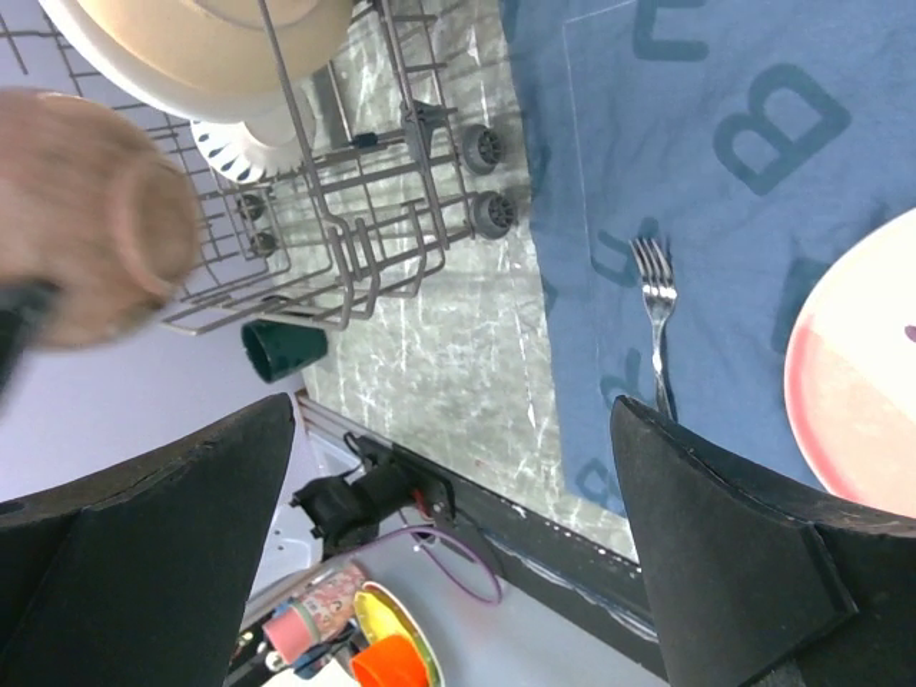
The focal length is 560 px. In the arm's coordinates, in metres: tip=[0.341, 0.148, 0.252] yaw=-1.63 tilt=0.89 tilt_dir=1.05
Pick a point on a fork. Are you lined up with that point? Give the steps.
Fork: at (660, 294)
Going straight down, the gripper lands at: (798, 226)
Error right in the picture ≈ -0.067 m
Error up in the picture ≈ -0.061 m
Picture right, in the arm's axes = (cos(yaw), sin(yaw)) = (cos(-1.63), sin(-1.63)) = (-0.059, -0.998)
Picture up, in the arm's axes = (-sin(yaw), cos(yaw)) = (0.998, -0.059)
Move = error right · picture right + error up · picture up = -0.067 · (-0.059, -0.998) + (-0.061) · (0.998, -0.059) = (-0.057, 0.070) m
New position = tip + move = (0.341, 0.148) + (-0.057, 0.070) = (0.284, 0.218) m
Length of the move = √((-0.057)² + 0.070²) = 0.090 m
Lined up (within 0.02 m)? 0.090 ≥ 0.02, so no
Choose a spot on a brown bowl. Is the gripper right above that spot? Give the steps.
Brown bowl: at (96, 208)
Going straight down, the gripper lands at: (798, 226)
Error right in the picture ≈ -0.190 m
Error up in the picture ≈ 0.021 m
Picture right, in the arm's axes = (cos(yaw), sin(yaw)) = (cos(-1.63), sin(-1.63)) = (-0.059, -0.998)
Picture up, in the arm's axes = (-sin(yaw), cos(yaw)) = (0.998, -0.059)
Move = error right · picture right + error up · picture up = -0.190 · (-0.059, -0.998) + 0.021 · (0.998, -0.059) = (0.032, 0.188) m
New position = tip + move = (0.341, 0.148) + (0.032, 0.188) = (0.373, 0.336) m
Length of the move = √(0.032² + 0.188²) = 0.191 m
Lined up (within 0.02 m)? 0.191 ≥ 0.02, so no
